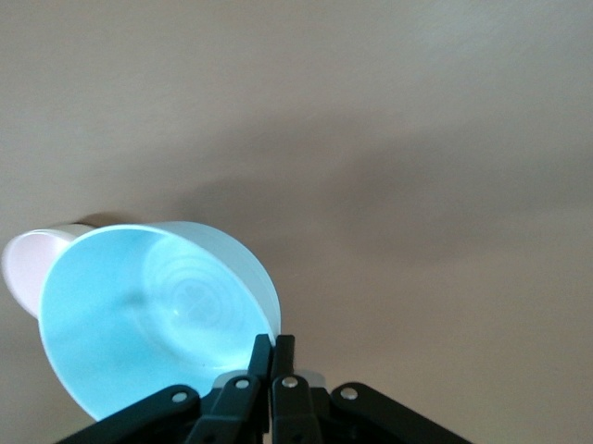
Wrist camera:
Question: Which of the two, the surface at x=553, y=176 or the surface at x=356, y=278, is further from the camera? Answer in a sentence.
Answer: Of the surface at x=553, y=176 and the surface at x=356, y=278, the one with the larger depth is the surface at x=356, y=278.

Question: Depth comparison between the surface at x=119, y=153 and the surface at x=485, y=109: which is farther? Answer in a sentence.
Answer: In terms of distance to the camera, between the surface at x=119, y=153 and the surface at x=485, y=109 the larger belongs to the surface at x=119, y=153.

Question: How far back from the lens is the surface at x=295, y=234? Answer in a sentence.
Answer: The distance from the camera to the surface at x=295, y=234 comes out to 375 millimeters.

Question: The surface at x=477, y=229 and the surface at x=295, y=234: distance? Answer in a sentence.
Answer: Taking depth into account, the surface at x=477, y=229 and the surface at x=295, y=234 are 178 millimeters apart.

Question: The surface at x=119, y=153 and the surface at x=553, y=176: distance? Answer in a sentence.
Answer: Taking depth into account, the surface at x=119, y=153 and the surface at x=553, y=176 are 417 millimeters apart.

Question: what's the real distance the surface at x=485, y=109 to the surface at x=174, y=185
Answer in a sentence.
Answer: In the real scene, the surface at x=485, y=109 and the surface at x=174, y=185 are separated by 304 millimeters, point to point.

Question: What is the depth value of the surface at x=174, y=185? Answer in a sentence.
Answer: The depth of the surface at x=174, y=185 is 377 millimeters.

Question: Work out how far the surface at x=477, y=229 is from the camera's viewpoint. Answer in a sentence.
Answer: The distance from the camera to the surface at x=477, y=229 is 340 millimeters.

